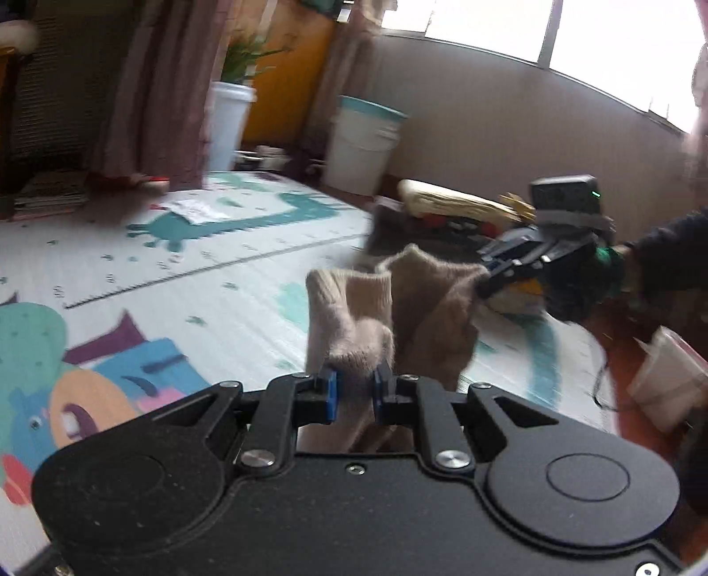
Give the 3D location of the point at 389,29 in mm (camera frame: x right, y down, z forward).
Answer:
(214, -1626, 1625)

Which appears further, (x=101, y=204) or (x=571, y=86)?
(x=571, y=86)

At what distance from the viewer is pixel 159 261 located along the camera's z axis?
0.527 m

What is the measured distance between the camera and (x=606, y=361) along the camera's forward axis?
0.687 meters

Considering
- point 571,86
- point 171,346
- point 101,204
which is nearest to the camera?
point 171,346

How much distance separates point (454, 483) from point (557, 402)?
1.920ft

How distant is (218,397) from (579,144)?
5.867 ft

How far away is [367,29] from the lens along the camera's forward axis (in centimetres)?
155.4

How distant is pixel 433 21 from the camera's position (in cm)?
149.3

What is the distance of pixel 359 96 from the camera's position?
5.899 feet

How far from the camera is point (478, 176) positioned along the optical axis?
5.254ft

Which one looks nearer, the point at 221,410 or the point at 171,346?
the point at 221,410

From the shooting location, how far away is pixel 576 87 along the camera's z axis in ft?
3.839

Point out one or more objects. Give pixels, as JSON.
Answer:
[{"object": "beige knit sweater", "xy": [412, 306]}]

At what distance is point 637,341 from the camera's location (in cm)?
87.8

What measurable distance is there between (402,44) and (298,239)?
1.624 m

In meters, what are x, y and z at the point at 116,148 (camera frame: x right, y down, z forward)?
(-0.628, -0.361, 0.639)

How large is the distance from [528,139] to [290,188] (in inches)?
47.25
